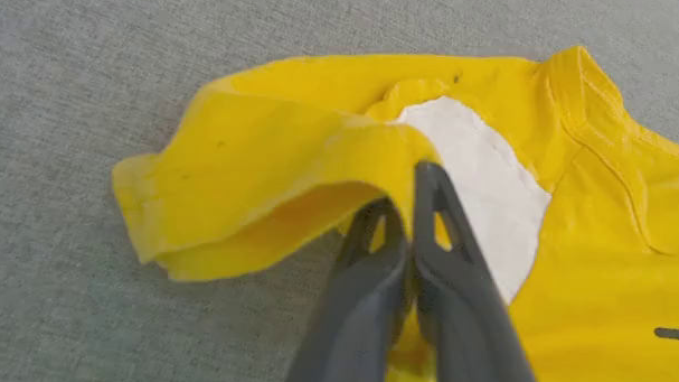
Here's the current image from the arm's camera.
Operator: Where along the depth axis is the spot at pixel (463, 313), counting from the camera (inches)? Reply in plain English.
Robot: From where the picture was taken, the spot at pixel (463, 313) is about 2.9 in away.
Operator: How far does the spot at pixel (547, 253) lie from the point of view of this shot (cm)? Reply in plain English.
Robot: The spot at pixel (547, 253) is at a depth of 18.9 cm.
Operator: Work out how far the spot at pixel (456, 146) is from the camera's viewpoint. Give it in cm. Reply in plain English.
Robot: The distance from the camera to the spot at pixel (456, 146) is 18.7 cm.
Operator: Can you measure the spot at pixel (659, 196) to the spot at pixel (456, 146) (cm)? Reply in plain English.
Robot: The straight-line distance between the spot at pixel (659, 196) and the spot at pixel (456, 146) is 10.2 cm.
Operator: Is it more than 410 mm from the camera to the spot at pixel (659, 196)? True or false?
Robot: false
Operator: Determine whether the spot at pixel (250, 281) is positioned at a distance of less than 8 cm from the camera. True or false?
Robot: false
